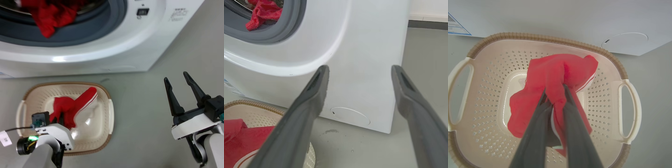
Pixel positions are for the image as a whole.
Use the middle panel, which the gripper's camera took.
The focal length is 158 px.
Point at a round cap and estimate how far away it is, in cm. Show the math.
Position in the image: (350, 115)
Edge pixels: (330, 110), (370, 122)
Apparent span = sqrt((370 - 330)^2 + (122 - 110)^2) = 42 px
Real span ≈ 11.5 cm
Distance = focal length * real span / apparent span = 158 * 11.5 / 42 = 43.3 cm
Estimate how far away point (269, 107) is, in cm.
41.0
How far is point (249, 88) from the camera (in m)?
0.503
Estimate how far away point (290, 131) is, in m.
0.066
